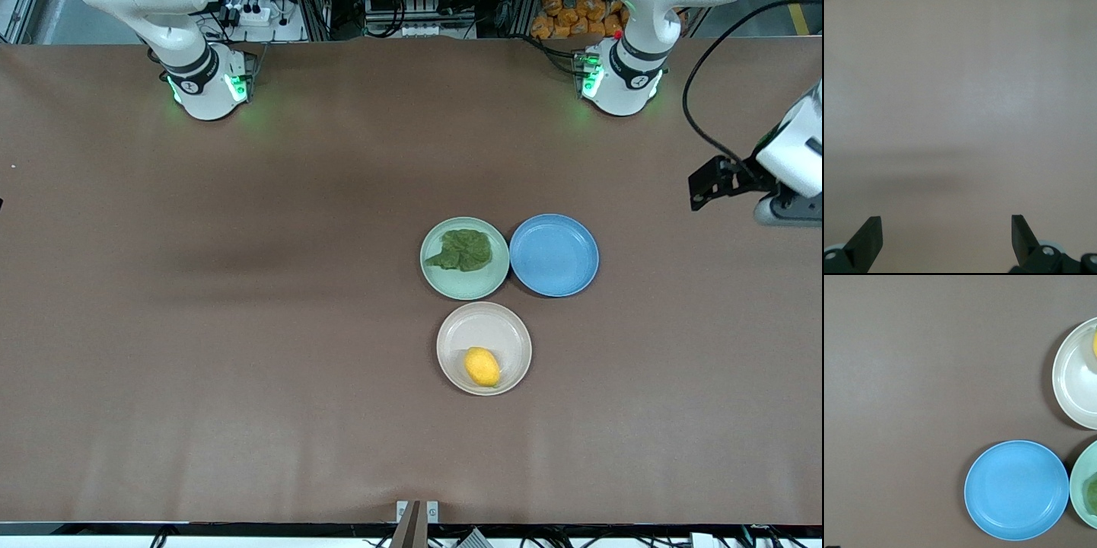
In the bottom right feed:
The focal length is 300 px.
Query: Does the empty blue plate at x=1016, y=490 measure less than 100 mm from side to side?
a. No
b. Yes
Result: a.
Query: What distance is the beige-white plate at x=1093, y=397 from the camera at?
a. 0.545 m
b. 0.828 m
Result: a.
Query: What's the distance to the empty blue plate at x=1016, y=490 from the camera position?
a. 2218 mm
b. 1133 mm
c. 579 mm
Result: c.
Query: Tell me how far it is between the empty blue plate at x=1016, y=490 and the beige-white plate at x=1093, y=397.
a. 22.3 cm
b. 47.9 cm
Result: a.
